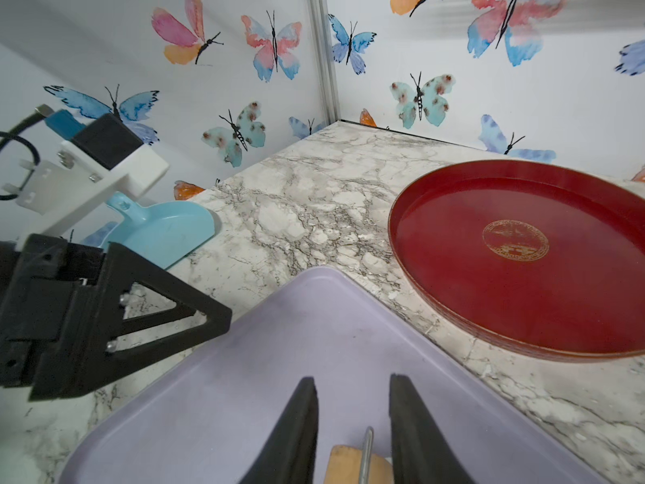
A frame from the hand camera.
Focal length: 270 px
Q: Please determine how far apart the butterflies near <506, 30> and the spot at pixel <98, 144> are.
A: 0.551 metres
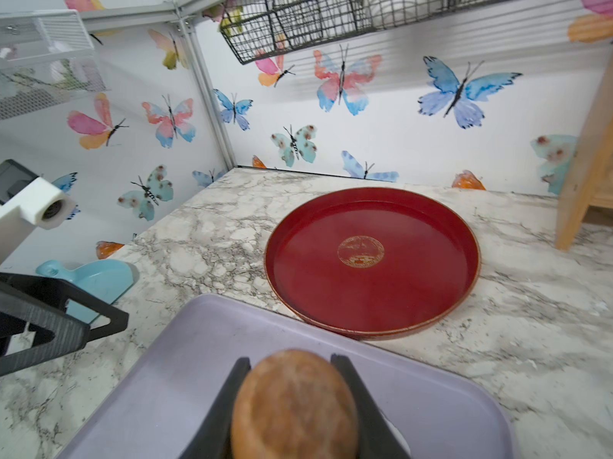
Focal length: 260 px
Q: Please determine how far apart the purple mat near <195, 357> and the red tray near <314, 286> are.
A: 0.179 metres
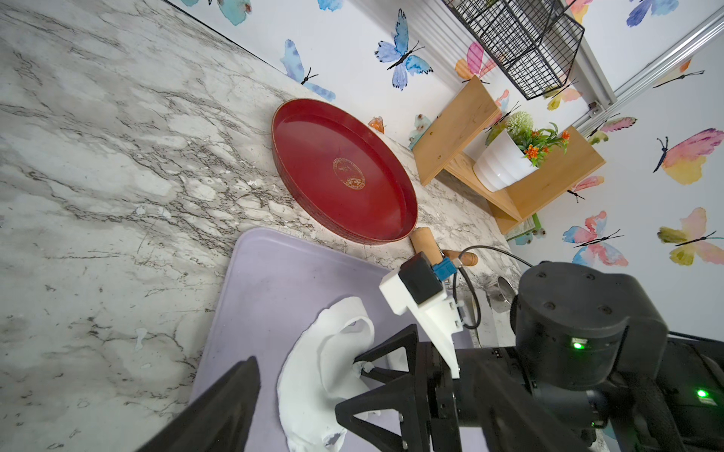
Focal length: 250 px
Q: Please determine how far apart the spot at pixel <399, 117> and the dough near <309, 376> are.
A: 0.602 metres
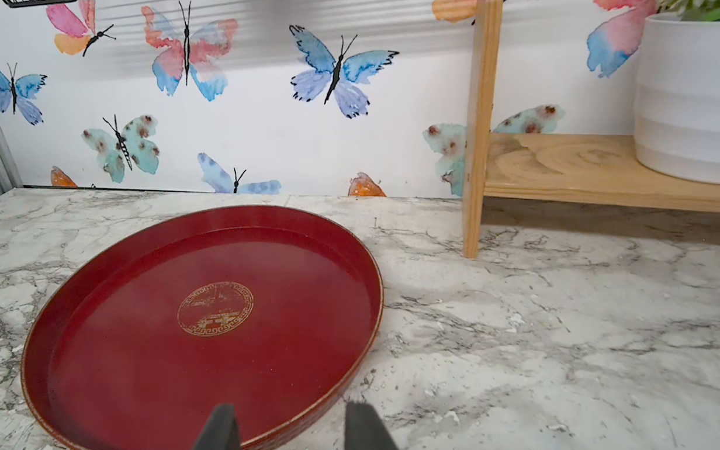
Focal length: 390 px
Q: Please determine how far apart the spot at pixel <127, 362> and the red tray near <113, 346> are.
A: 0.026 metres
